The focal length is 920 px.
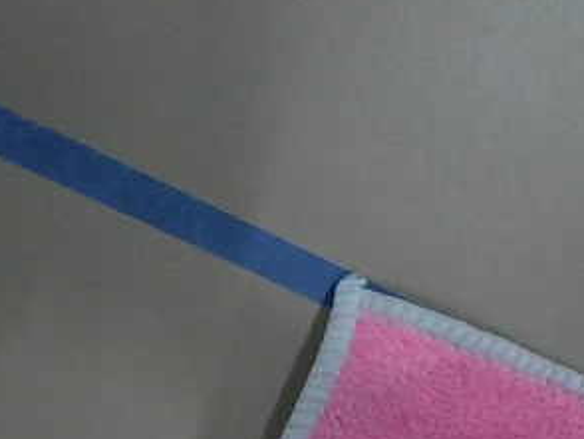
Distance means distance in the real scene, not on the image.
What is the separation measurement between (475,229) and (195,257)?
73 mm

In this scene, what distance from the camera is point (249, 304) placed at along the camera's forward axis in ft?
0.720

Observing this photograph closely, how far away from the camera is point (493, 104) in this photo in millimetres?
239

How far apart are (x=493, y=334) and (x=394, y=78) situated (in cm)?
7.1

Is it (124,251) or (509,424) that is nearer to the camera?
(124,251)

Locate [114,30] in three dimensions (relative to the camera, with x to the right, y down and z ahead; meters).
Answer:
(-0.041, -0.043, 0.210)

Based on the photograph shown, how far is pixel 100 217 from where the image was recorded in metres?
0.210

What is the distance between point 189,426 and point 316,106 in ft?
0.264

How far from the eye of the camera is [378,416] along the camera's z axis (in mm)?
226

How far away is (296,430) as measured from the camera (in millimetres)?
219

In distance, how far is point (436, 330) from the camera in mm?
228

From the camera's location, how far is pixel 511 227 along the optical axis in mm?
240

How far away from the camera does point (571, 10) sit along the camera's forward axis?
24.6 centimetres

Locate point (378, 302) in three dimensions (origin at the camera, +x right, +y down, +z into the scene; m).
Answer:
(0.021, 0.020, 0.225)

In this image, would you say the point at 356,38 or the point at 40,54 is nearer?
the point at 40,54

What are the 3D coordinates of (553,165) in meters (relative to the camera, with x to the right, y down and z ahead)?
(0.070, -0.014, 0.244)

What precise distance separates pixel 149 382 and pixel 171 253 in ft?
0.096

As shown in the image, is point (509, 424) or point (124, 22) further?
point (509, 424)

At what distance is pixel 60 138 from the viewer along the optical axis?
20.7cm

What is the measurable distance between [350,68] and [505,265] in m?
0.065
